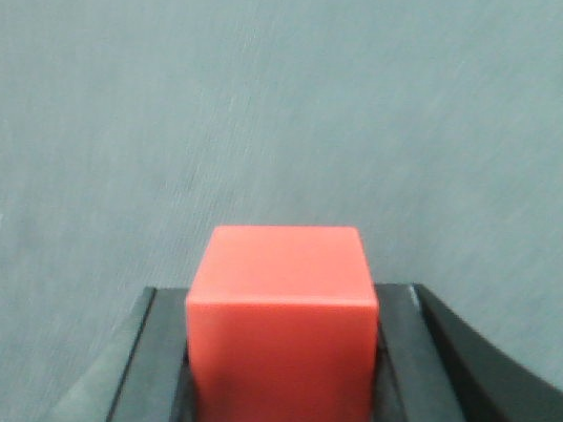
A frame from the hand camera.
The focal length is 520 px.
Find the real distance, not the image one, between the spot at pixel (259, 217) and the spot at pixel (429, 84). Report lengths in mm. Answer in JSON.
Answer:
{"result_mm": 138}
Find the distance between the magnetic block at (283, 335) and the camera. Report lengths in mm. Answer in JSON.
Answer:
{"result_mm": 91}
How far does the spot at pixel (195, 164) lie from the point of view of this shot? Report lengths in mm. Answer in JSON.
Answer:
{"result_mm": 290}
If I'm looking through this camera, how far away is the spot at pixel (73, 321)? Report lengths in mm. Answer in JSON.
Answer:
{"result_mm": 249}
